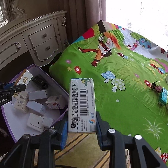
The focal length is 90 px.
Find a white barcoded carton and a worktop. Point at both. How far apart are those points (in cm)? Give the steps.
White barcoded carton: at (81, 106), depth ~ 10.6 cm
Worktop: at (124, 116), depth ~ 23.2 cm
Offset across the image ~ 13.5 cm
Depth offset = 23.2 - 10.6 = 12.6 cm
Total distance = sqrt(offset across the image**2 + depth offset**2) = sqrt(13.5**2 + 12.6**2) = 18.5 cm
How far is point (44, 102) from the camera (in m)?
0.38
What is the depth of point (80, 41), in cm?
35.4
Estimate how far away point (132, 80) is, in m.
0.31
